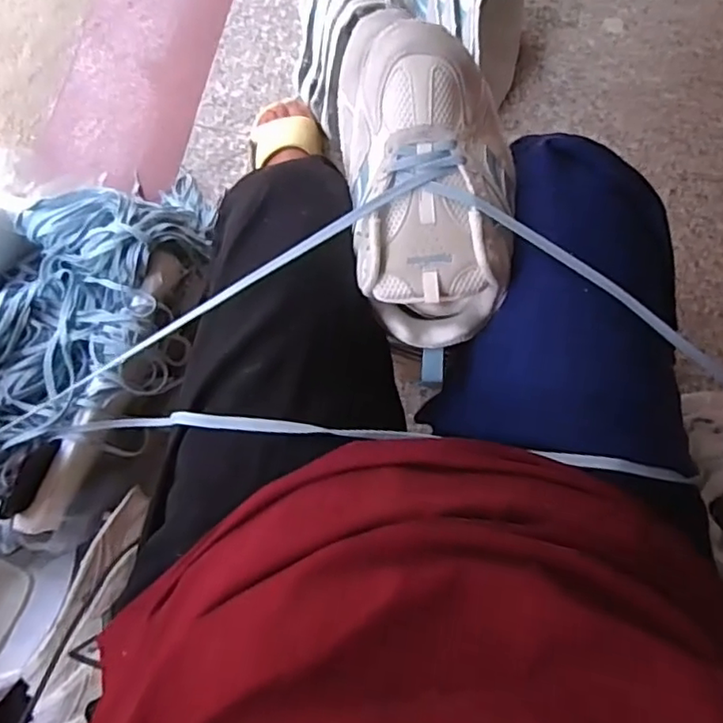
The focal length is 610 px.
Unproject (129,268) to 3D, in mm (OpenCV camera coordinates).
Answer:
(-265, -113, 718)

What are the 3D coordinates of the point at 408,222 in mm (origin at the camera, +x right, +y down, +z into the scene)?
(34, -99, 415)

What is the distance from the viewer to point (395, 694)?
9.52 inches

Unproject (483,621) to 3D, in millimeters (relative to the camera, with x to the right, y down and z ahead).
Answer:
(52, 106, 262)

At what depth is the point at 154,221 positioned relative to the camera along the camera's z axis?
720 mm

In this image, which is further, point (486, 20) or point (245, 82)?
point (245, 82)

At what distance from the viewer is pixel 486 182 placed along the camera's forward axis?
1.364 ft

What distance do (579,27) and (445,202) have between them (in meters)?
0.742

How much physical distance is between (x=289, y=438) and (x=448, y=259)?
159 millimetres

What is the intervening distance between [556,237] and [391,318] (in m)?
0.136

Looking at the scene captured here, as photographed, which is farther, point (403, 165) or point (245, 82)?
point (245, 82)

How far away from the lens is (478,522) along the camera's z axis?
12.56 inches

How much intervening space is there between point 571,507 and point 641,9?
961mm

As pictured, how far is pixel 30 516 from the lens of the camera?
0.700 metres

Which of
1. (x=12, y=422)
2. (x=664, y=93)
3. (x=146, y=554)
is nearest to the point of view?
(x=146, y=554)

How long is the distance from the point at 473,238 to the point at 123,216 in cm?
47.7

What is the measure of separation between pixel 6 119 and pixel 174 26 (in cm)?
29.7

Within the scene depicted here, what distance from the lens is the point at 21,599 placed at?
79.4cm

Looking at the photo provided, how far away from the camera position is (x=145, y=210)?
736mm

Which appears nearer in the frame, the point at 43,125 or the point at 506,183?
the point at 506,183

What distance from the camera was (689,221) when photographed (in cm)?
86.3

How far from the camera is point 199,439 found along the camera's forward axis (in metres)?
0.429

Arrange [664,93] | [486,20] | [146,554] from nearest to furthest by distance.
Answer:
[146,554], [486,20], [664,93]
